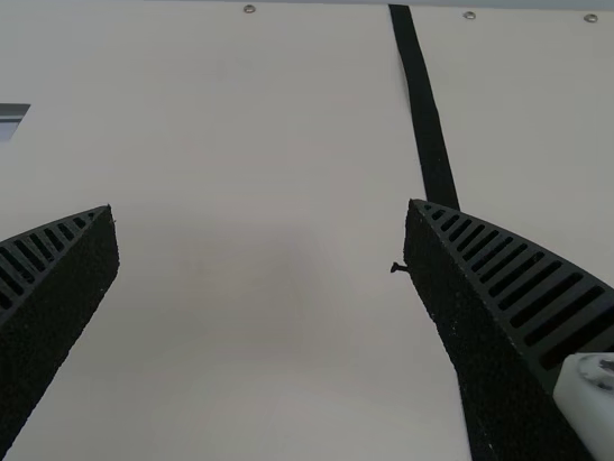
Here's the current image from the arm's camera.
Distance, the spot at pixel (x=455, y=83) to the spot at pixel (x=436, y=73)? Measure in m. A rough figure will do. about 0.02 m
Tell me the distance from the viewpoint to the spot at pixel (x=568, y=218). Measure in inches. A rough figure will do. about 14 in
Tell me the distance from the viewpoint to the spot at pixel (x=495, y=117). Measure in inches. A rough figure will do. about 17 in
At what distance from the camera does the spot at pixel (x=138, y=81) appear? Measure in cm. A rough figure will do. about 43 cm
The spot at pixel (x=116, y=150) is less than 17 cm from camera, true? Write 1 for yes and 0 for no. 0
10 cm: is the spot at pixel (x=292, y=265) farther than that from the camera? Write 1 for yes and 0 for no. 1
